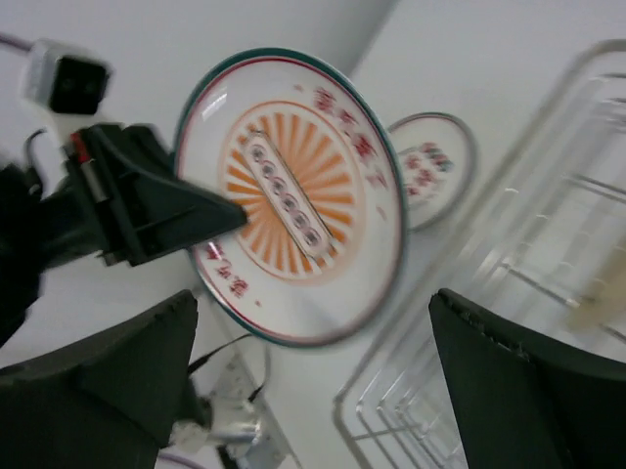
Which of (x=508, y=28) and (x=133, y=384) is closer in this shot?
(x=133, y=384)

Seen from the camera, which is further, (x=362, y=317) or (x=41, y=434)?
(x=362, y=317)

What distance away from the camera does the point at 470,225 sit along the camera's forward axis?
0.441m

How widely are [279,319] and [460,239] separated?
0.277 meters

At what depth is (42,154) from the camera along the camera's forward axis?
567mm

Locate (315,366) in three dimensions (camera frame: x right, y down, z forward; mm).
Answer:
(-4, 176, 533)

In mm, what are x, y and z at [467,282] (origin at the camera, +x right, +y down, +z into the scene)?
(164, 47, 422)

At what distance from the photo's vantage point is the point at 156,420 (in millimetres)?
108

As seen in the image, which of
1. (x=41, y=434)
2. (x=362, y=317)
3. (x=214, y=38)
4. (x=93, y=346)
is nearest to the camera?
(x=41, y=434)

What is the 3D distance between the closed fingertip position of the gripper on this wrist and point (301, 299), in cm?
9.6

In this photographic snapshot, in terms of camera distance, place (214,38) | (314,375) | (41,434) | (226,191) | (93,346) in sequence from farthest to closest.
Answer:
(214,38) > (314,375) > (226,191) > (93,346) > (41,434)

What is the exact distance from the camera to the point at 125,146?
26.0 cm

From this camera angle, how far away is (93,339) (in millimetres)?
95

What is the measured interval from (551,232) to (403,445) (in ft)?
0.889

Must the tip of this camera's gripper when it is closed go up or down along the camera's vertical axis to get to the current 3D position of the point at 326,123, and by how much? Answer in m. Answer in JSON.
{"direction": "up", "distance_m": 0.086}

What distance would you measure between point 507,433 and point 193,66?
70.9 cm

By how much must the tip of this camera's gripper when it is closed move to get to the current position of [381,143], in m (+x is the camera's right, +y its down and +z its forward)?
(0.033, -0.071, 0.039)

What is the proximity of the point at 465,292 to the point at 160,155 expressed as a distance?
334 mm

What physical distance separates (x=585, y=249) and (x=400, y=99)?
34.8 cm

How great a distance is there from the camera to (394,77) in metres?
0.613

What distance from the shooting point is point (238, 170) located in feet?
0.809

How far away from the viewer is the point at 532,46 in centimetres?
46.0

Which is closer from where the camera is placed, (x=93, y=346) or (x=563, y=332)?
(x=93, y=346)

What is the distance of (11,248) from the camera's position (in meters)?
0.278

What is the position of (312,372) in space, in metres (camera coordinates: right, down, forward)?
(-0.008, 0.184, 0.533)

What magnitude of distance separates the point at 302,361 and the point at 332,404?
0.080 m

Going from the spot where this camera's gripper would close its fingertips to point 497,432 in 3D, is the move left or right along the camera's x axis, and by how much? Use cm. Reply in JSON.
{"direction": "right", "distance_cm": 4.6}
